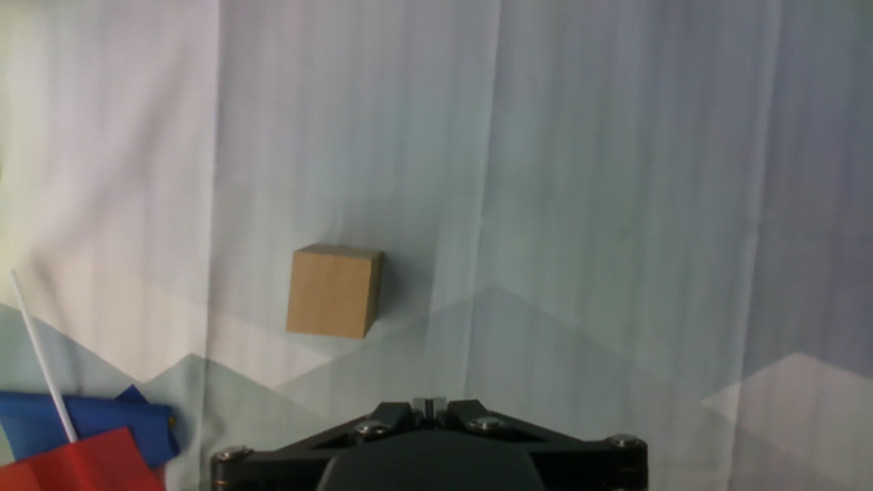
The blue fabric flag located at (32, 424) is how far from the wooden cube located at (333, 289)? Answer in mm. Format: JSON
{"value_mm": 266}

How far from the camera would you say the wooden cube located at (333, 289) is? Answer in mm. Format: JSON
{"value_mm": 436}

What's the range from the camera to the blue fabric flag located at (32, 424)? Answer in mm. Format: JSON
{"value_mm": 477}

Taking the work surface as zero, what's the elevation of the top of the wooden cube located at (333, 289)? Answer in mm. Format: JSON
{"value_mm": 56}

